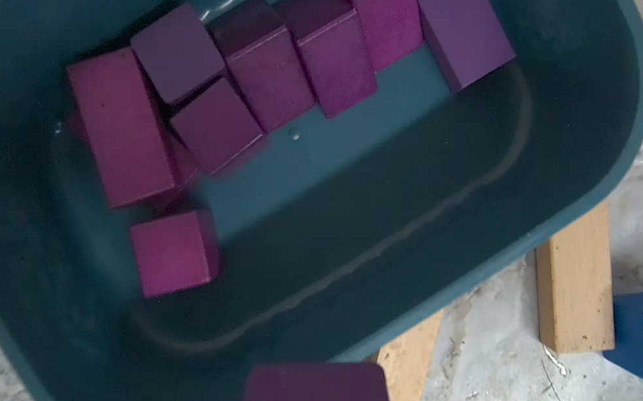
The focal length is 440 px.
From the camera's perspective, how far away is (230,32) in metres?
0.189

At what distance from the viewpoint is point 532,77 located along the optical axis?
0.660ft

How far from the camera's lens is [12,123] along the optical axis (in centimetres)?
18.4

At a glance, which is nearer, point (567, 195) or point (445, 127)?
point (567, 195)

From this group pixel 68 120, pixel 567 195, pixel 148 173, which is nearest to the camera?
pixel 567 195

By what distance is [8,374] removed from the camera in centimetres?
20.7

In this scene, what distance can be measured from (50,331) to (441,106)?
18.7 centimetres

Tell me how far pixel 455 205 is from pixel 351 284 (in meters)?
0.061

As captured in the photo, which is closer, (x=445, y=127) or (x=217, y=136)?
(x=217, y=136)

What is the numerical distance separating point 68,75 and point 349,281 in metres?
0.149

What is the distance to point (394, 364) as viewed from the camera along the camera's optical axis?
20.0 cm

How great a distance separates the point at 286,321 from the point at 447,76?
13.1 cm

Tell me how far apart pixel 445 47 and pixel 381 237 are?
8.7cm

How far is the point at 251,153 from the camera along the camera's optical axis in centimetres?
19.1

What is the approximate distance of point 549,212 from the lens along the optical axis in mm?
157

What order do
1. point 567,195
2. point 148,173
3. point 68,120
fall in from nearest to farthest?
point 567,195
point 148,173
point 68,120

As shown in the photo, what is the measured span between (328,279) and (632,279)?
15.2 centimetres

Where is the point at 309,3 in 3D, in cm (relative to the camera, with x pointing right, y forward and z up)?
(-0.5, 19.3, 8.2)

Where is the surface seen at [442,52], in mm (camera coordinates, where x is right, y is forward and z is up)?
(55, 197, 63)

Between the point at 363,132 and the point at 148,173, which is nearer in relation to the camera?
the point at 148,173

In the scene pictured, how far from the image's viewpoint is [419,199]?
21.2 centimetres

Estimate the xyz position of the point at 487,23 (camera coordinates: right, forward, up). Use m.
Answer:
(0.074, 0.195, 0.074)

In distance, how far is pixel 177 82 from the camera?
176 mm
